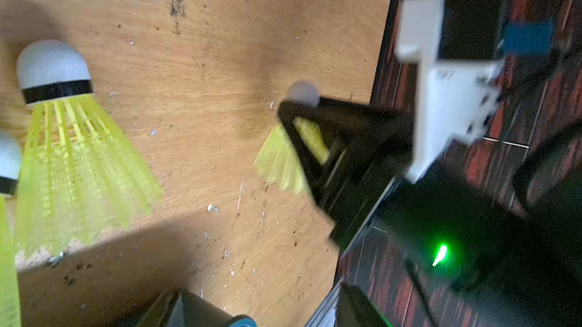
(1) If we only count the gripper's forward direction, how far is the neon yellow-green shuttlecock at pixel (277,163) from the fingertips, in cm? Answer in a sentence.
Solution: For the fingertips to be even with the neon yellow-green shuttlecock at pixel (277,163), the arm must advance 13.7 cm.
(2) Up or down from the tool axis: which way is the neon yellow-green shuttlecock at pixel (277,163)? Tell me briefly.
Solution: Shift down.
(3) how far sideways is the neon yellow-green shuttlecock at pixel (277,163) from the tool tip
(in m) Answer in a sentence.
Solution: Laterally, the neon yellow-green shuttlecock at pixel (277,163) lies away from the gripper tips by 0.020 m right.
